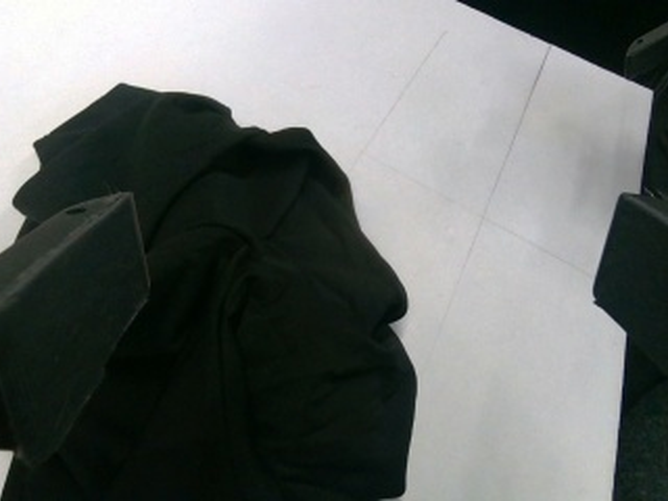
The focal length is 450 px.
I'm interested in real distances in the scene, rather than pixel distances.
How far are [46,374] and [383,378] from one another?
0.151 meters

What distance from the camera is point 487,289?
270 millimetres

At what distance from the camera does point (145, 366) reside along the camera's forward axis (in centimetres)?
17.4

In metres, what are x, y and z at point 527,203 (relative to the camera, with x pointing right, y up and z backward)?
(0.136, 0.033, -0.315)

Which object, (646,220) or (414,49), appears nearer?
(646,220)

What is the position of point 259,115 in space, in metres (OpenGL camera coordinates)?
(-0.050, 0.091, -0.306)

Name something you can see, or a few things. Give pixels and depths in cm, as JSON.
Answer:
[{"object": "black cloth", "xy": [257, 314], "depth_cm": 18.1}]

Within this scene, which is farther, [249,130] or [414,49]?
[414,49]

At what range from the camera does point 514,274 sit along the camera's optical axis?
0.918 ft

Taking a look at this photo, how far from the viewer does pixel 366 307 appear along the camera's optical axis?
7.64 inches

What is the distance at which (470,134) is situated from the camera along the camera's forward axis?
0.343 metres

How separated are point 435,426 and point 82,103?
280 mm

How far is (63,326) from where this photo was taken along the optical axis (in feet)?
0.212

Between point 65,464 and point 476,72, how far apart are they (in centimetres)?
38.9

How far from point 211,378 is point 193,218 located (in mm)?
63

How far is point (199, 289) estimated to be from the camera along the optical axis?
6.83 inches

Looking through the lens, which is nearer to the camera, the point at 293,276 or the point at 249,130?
the point at 293,276

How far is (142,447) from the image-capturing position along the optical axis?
15.4cm
